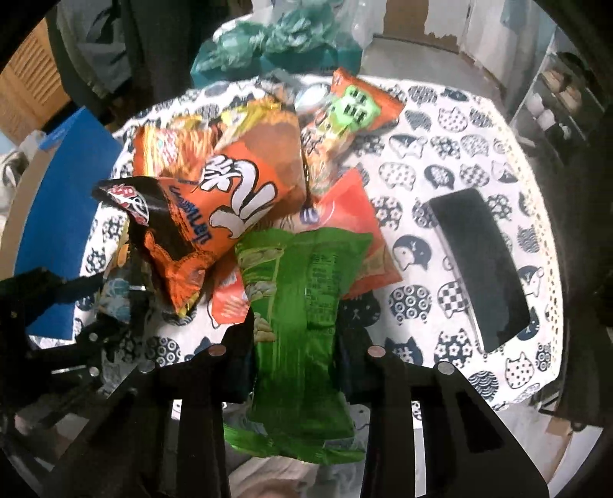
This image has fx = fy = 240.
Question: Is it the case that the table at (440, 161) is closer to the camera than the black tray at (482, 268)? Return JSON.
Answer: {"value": false}

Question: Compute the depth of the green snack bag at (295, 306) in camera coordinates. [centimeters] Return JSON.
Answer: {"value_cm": 9}

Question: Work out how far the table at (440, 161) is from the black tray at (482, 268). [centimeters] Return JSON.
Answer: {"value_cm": 13}

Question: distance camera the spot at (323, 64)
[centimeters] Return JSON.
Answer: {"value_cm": 36}

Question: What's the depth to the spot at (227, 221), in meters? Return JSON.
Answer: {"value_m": 0.12}

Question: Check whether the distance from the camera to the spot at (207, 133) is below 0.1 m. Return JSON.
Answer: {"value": false}

